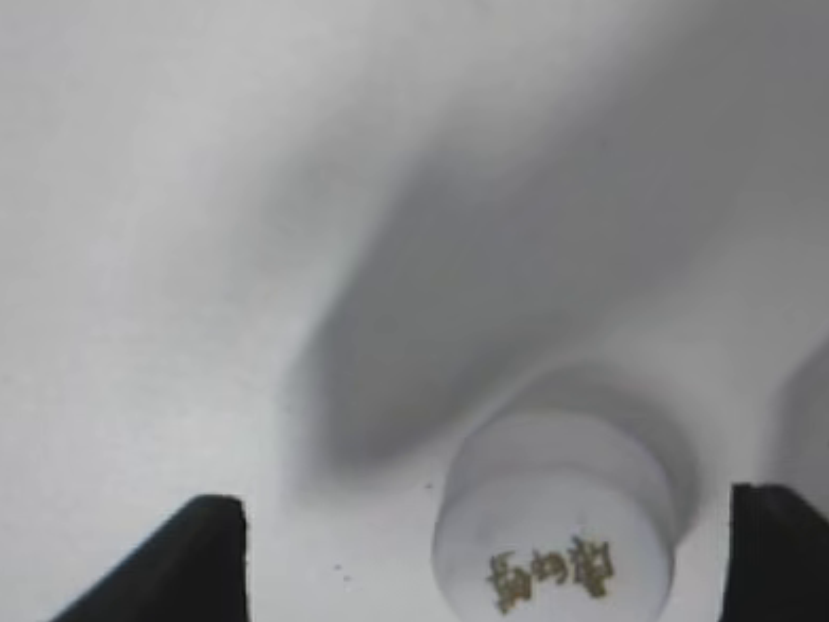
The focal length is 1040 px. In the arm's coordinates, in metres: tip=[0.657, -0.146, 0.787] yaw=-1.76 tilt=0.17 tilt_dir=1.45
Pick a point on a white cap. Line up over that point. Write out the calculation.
White cap: at (556, 563)
Going straight down, the gripper lands at: (488, 568)
Error right in the image ≈ 0.009 m
Error up in the image ≈ 0.010 m
Image right, in the arm's axes = (cos(yaw), sin(yaw)) = (cos(-1.76), sin(-1.76)) = (-0.188, -0.982)
Image up, in the arm's axes = (-sin(yaw), cos(yaw)) = (0.982, -0.188)
Move = error right × image right + error up × image up = 0.009 × (-0.188, -0.982) + 0.010 × (0.982, -0.188) = (0.008, -0.011) m
Target = tip + move = (0.657, -0.146) + (0.008, -0.011) = (0.665, -0.157) m
Length of the move = √(0.008² + (-0.011)²) = 0.014 m
Already lined up (within 0.02 m)? 0.014 < 0.02, so yes
